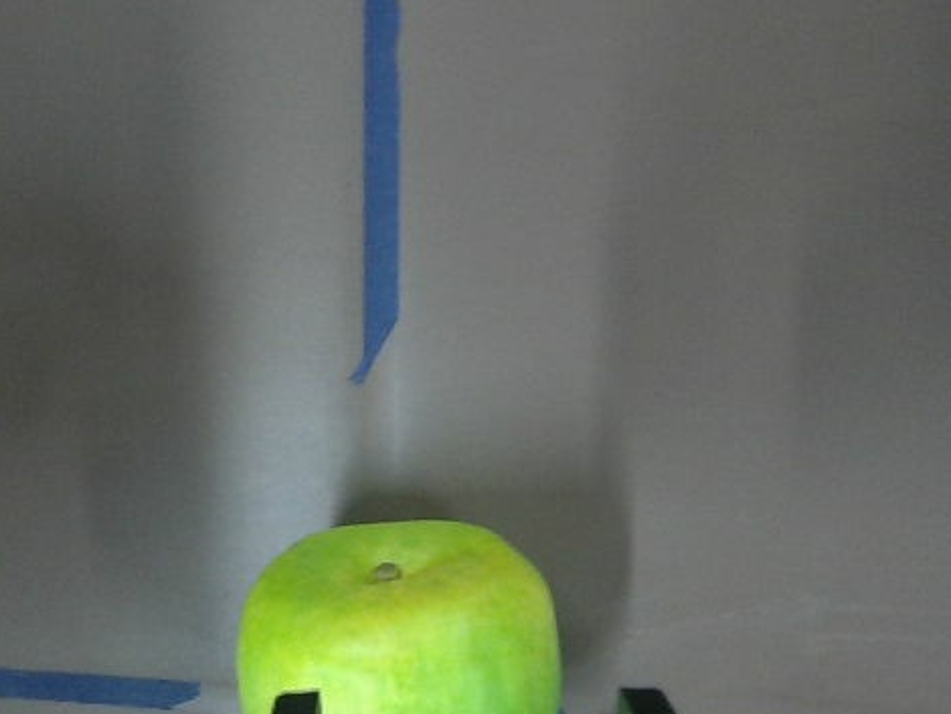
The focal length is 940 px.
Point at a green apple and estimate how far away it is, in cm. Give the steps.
Location: (419, 626)
Edges: (239, 688), (559, 688)
Size in pixels = 559 - 239 = 320 px
Real size ≈ 7.8 cm
Distance = focal length × real size / size in pixels = 940 × 7.8 / 320 = 22.9 cm
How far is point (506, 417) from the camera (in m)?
0.26
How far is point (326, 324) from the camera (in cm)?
26.5
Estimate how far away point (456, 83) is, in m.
0.25
